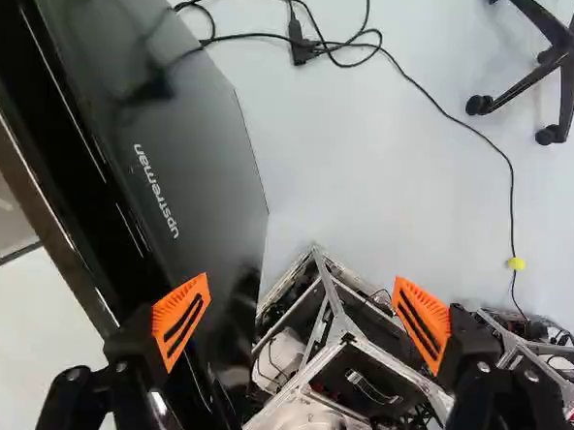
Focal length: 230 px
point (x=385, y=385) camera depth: 21.0 in
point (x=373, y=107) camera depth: 34.2 in
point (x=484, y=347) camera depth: 4.1 in
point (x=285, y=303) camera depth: 38.0 in
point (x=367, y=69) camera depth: 32.9 in
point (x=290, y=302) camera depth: 37.9 in
